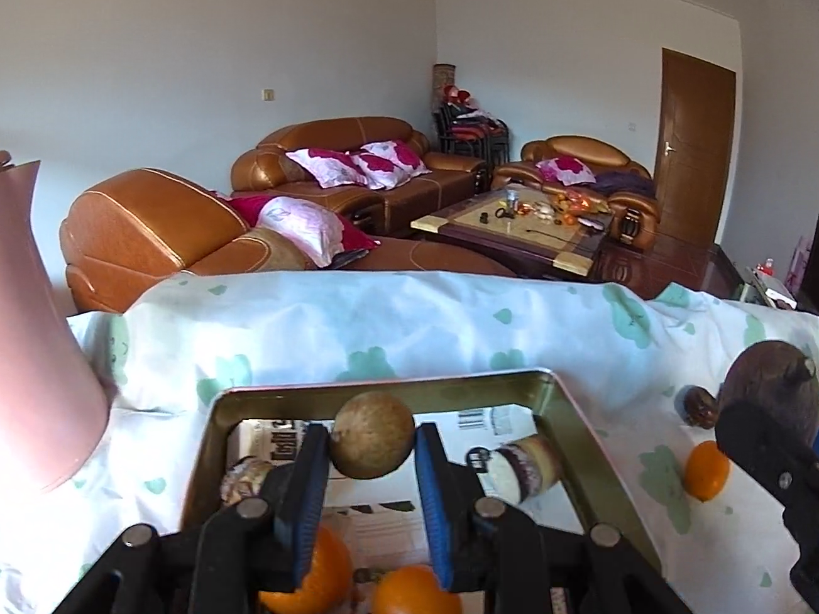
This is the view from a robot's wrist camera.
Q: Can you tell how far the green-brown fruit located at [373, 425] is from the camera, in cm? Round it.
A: 11
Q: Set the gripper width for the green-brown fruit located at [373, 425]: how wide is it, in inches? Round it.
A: 1
